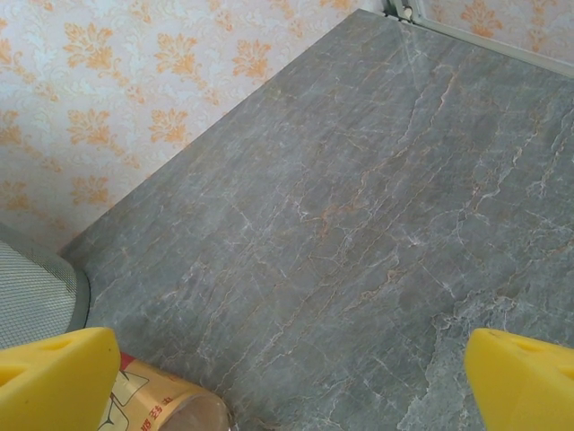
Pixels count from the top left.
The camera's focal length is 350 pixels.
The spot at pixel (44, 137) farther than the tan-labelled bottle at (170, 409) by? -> The spot at pixel (44, 137) is 22.4 centimetres farther back.
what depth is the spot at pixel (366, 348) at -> The camera is 22.4 centimetres from the spot at pixel (366, 348).
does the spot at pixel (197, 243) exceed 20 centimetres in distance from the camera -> Yes.
